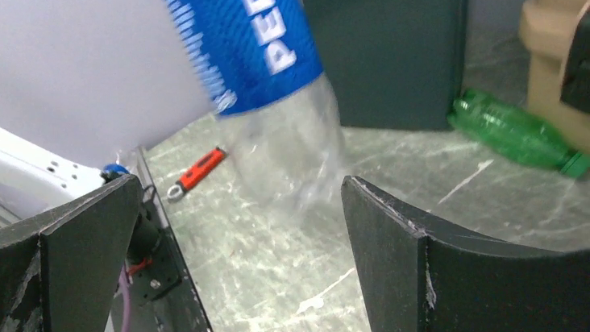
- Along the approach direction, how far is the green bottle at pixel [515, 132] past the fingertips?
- Approximately 20.9 centimetres.
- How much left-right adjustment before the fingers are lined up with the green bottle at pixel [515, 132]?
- Right: 33.5 centimetres.
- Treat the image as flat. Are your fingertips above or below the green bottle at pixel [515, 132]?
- Below.
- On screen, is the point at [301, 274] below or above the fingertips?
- Below.
